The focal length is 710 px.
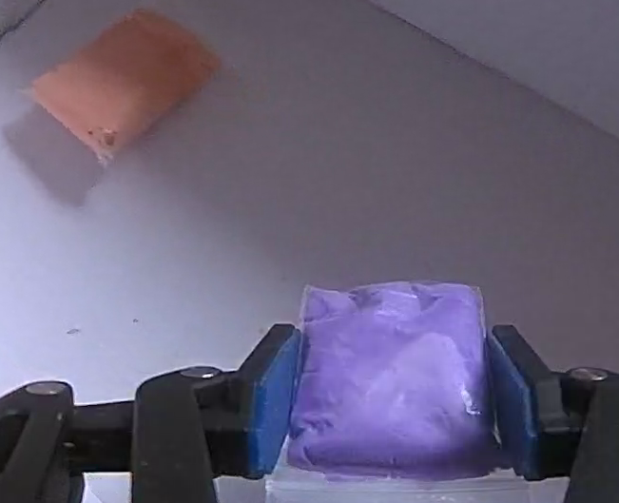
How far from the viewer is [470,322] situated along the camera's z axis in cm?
12.6

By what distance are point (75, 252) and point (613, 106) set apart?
182 millimetres

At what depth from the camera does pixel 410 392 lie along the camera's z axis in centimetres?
11.3

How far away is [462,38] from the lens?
23.7cm

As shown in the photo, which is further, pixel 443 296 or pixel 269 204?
pixel 269 204

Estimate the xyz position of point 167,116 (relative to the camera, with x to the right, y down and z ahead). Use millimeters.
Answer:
(-48, -45, 233)

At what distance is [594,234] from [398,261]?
0.066 meters

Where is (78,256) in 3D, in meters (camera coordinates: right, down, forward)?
(-0.073, 0.002, 0.216)

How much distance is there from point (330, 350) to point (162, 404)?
44mm

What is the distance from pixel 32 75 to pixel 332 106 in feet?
0.360

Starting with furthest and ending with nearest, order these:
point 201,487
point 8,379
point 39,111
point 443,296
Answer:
point 39,111 > point 8,379 > point 443,296 > point 201,487

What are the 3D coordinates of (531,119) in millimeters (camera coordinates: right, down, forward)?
(76, -45, 234)

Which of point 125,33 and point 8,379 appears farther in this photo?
point 125,33

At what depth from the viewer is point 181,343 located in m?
0.208

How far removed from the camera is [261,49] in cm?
24.3

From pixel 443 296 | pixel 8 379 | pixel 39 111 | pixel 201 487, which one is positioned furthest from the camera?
pixel 39 111

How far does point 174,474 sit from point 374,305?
0.220 feet

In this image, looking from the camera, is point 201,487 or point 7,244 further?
point 7,244

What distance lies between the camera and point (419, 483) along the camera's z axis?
4.04 inches

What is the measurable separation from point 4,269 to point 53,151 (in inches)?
1.70

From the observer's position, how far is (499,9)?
213mm

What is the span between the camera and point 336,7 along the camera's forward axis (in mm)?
249

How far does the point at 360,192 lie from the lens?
0.225 meters
